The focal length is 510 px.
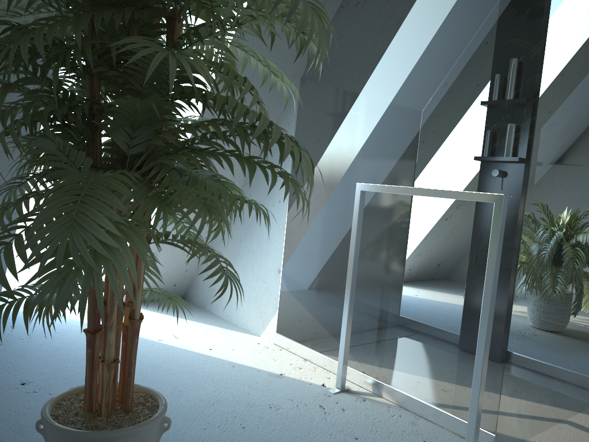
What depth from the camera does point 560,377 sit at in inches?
98.8

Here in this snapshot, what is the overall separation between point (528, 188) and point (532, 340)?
2.58 ft

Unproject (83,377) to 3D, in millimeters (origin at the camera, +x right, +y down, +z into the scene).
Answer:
(-829, 614, 2006)

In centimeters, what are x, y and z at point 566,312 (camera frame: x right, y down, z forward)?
(133, 45, 250)

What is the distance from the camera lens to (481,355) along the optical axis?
1619 mm

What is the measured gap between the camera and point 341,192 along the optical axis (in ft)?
7.56

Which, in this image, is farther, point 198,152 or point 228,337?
point 228,337

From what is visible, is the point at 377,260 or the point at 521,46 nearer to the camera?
the point at 521,46

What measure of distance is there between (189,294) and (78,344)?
1.05m

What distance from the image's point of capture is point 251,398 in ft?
6.42

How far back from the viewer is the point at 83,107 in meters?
1.06

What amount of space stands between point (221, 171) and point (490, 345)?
1630mm

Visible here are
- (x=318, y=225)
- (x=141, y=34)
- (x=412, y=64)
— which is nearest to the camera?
(x=141, y=34)

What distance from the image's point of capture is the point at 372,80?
2.18 meters

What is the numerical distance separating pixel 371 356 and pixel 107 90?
1492mm

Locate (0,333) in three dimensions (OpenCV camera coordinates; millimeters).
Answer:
(-594, 227, 1030)

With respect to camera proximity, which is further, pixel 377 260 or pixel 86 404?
pixel 377 260

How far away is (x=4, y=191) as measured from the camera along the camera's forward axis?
1.21m

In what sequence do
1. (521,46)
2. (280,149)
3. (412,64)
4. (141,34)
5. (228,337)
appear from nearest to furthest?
(280,149) → (141,34) → (521,46) → (412,64) → (228,337)

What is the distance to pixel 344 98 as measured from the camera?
7.56 ft

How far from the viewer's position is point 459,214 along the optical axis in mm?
1838

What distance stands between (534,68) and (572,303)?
135 centimetres

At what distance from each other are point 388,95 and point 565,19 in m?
1.16
